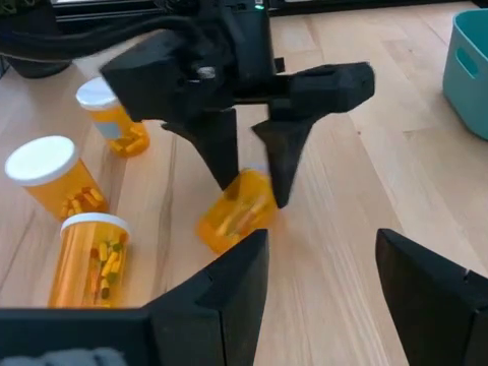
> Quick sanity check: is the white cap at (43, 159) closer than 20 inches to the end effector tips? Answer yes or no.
Yes.
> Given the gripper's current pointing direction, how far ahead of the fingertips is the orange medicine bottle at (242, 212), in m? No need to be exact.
Along the gripper's pointing direction, the orange medicine bottle at (242, 212) lies ahead of the fingertips by 0.13 metres.
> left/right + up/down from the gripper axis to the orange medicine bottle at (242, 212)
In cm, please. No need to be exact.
Aligning the claw with the orange medicine bottle at (242, 212) in the gripper's own frame takes 5 centimetres to the left and 5 centimetres down.
